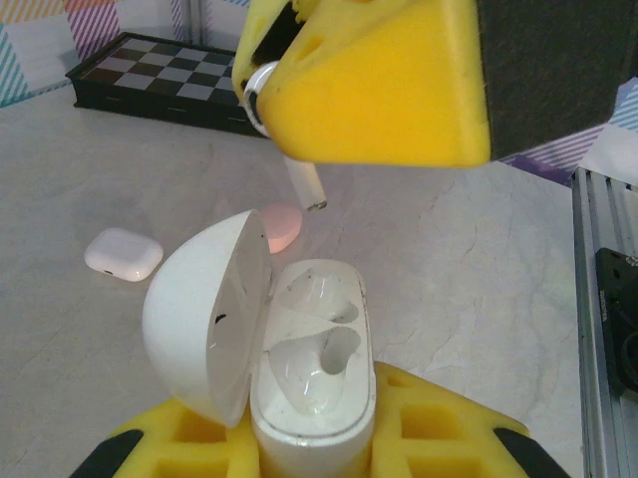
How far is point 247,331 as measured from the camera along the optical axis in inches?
2.63

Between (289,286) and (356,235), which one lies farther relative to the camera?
(356,235)

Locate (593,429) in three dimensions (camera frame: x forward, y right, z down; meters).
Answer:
(0.303, 0.219, 0.148)

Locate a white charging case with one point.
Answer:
(314, 408)

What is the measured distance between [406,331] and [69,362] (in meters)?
0.263

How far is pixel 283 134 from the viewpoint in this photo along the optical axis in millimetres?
72

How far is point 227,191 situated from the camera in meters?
0.440

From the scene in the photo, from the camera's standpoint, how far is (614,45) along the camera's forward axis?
6.2 cm

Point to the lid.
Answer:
(204, 318)

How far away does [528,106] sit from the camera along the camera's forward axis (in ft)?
0.211

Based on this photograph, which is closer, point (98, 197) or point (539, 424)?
point (539, 424)

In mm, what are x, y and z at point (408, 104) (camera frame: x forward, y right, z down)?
(61, 15, -21)

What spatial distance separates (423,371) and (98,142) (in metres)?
0.441

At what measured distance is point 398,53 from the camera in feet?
0.182

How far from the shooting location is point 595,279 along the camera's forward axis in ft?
1.417

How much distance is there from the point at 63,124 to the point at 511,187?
0.597 m

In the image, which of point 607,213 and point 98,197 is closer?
point 98,197

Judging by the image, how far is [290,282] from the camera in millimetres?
85

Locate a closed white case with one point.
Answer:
(124, 254)

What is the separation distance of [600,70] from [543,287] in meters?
0.402
